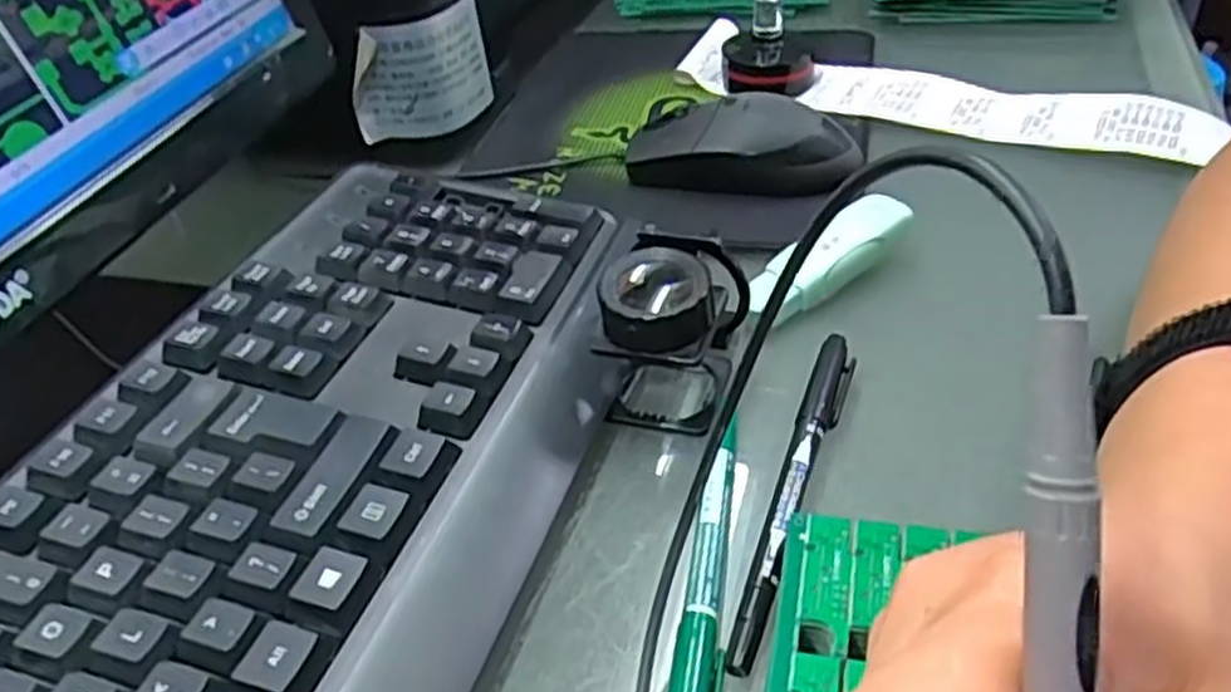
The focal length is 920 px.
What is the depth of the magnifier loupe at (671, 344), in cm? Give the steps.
Edge pixels: (671, 234), (671, 433)
Real span parallel to the image plane ≈ 7.2 cm
Apparent span = 433 - 234 = 199 px
Depth = focal length * real span / apparent span = 920 * 7.2 / 199 = 33.3 cm
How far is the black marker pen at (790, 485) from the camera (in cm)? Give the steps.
Edge pixels: (844, 337), (731, 674)
Real span parallel to the image plane ≈ 11.5 cm
Apparent span = sqrt((844 - 731)^2 + (674 - 337)^2) = 355 px
Depth = focal length * real span / apparent span = 920 * 11.5 / 355 = 29.8 cm
